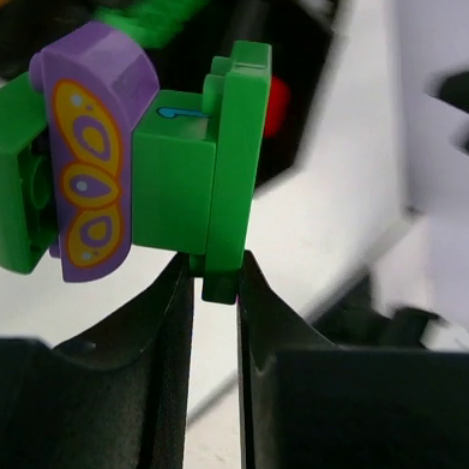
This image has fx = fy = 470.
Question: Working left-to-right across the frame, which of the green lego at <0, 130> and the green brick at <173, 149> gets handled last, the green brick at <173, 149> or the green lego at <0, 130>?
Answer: the green brick

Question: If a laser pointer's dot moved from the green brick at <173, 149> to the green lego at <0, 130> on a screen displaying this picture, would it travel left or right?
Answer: left

